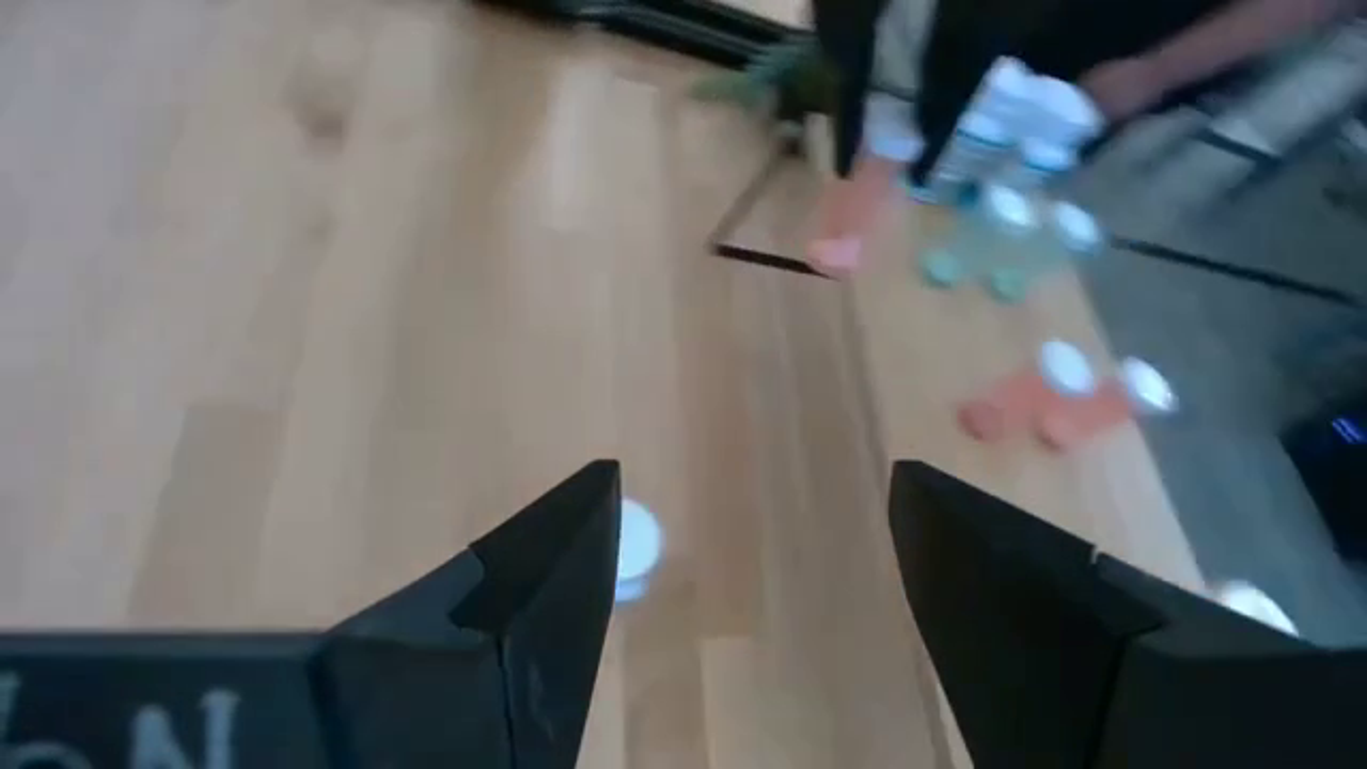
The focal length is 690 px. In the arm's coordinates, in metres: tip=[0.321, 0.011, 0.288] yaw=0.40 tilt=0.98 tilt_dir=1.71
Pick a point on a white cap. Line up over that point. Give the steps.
White cap: pixel (1064, 370)
Spot straight below the gripper: (487, 714)
Error right in the picture ≈ 0.211 m
Error up in the picture ≈ 0.129 m
Picture right, in the arm's axes = (cos(yaw), sin(yaw)) = (cos(0.40), sin(0.40)) = (0.921, 0.389)
Picture up, in the arm's axes = (-sin(yaw), cos(yaw)) = (-0.389, 0.921)
Move = error right * picture right + error up * picture up = 0.211 * (0.921, 0.389) + 0.129 * (-0.389, 0.921) = (0.144, 0.201) m
Target = tip + move = (0.321, 0.011) + (0.144, 0.201) = (0.465, 0.212) m
Distance to move = sqrt(0.144^2 + 0.201^2) = 0.247 m
Lined up to begin with (within 0.02 m)? 0.247 >= 0.02, so no
